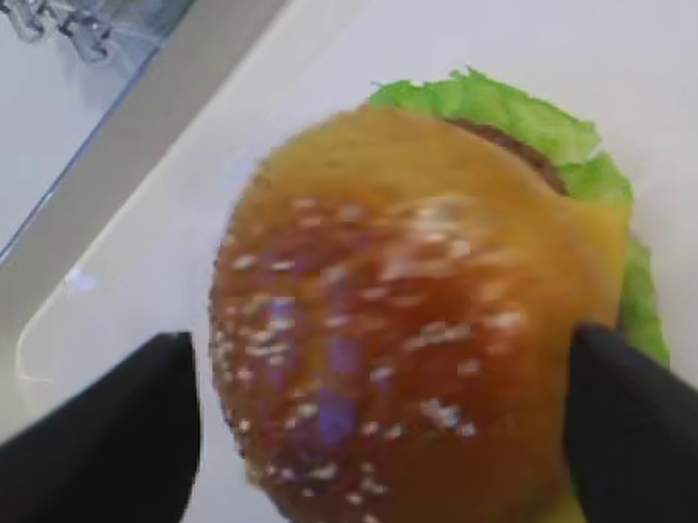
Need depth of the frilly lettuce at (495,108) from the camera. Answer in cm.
About 18.1 cm.

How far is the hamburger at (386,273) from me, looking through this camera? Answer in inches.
Somewhere near 5.1 in.

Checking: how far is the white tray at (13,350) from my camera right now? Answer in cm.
33.7 cm, roughly.

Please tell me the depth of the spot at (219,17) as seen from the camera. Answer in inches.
Estimated at 10.3 in.

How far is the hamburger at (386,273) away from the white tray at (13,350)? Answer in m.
It comes to 0.259 m.

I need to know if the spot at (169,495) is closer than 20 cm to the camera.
yes

